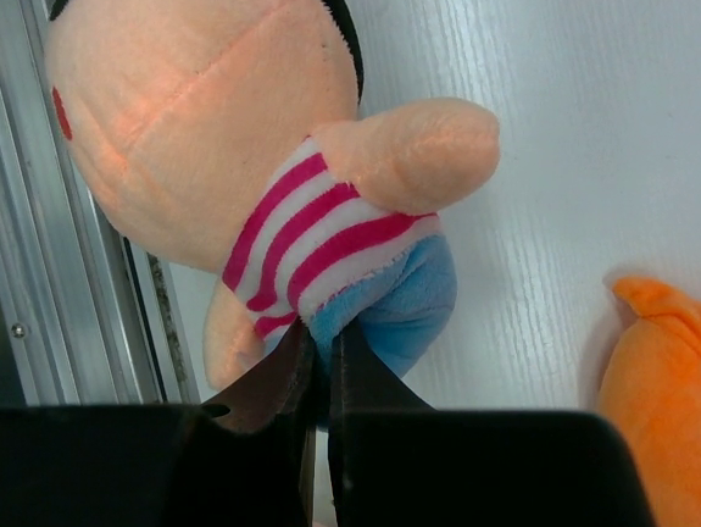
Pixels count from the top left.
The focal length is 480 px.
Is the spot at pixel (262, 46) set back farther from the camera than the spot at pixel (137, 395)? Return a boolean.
false
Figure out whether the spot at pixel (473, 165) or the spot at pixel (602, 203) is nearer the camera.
the spot at pixel (473, 165)
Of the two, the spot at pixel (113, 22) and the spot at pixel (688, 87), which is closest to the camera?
the spot at pixel (113, 22)
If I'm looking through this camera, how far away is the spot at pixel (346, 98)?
13.9 cm
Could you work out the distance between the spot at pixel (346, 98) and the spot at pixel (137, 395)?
25.9 cm
